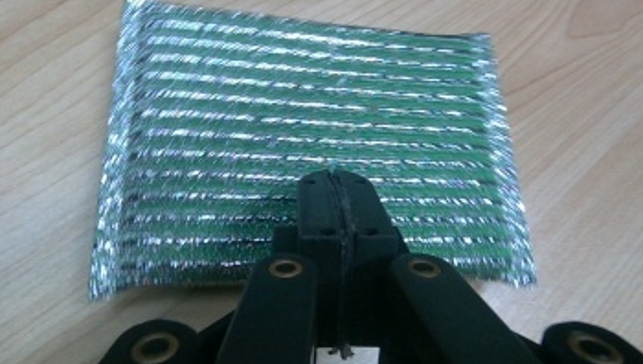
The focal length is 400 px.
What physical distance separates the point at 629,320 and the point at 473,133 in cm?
8.2

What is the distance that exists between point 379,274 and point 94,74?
113 mm

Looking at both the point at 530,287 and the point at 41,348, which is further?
the point at 530,287

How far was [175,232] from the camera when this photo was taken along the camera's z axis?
0.360ft

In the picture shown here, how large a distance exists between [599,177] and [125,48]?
0.180m

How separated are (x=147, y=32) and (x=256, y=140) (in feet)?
0.172

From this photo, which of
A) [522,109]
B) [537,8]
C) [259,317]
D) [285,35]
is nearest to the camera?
[259,317]

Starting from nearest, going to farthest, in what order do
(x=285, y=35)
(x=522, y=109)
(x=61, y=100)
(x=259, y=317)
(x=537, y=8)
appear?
(x=259, y=317) < (x=61, y=100) < (x=285, y=35) < (x=522, y=109) < (x=537, y=8)

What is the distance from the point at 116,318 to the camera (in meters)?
0.103

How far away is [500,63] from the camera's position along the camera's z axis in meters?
0.172

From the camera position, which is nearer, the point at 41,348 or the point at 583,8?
the point at 41,348

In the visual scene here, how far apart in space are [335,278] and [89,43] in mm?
118

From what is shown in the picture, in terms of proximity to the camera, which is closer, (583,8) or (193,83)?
(193,83)

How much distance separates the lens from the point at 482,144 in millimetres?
147

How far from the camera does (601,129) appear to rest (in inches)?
6.75

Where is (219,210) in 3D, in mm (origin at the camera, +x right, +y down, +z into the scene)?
(-30, 8, 116)

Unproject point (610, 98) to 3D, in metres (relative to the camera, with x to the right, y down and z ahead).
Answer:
(0.123, -0.036, 0.179)

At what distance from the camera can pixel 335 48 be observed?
146 mm

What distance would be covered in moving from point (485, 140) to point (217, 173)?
96mm

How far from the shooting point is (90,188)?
4.49 inches

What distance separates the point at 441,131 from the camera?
0.145 meters

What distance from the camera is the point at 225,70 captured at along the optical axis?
13.2cm

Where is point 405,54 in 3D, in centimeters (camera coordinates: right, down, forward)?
(3.1, -4.8, 15.4)
